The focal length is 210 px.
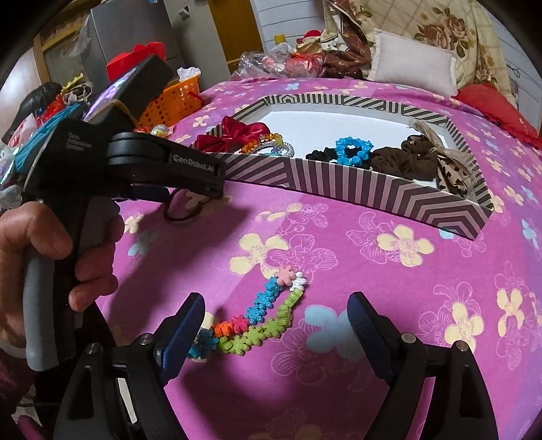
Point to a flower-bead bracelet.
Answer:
[261, 321]

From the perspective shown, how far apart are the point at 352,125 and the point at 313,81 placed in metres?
0.46

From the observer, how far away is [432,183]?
16.1 centimetres

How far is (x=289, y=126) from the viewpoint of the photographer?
28.8 centimetres

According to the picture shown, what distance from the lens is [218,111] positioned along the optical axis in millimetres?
475

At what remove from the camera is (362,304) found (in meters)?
0.09

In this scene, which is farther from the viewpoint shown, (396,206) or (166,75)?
(396,206)

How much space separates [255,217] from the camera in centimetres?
18.1

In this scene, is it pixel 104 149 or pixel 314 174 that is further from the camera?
pixel 314 174

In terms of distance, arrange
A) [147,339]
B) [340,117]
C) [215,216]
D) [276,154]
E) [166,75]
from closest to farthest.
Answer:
[147,339] → [166,75] → [215,216] → [276,154] → [340,117]

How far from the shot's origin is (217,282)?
147mm

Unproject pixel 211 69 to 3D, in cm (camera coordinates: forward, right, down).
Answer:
(116.5, -47.1, -133.1)

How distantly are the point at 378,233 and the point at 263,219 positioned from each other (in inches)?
3.76

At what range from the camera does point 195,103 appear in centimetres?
52.9

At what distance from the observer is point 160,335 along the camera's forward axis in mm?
72

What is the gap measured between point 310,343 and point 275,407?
4.4 centimetres

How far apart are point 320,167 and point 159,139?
11.5 cm

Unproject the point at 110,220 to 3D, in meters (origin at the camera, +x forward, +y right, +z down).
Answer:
(0.105, -0.104, -0.013)

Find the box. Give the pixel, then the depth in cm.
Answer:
(372, 189), 14.2 cm

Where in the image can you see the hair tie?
[186,213]
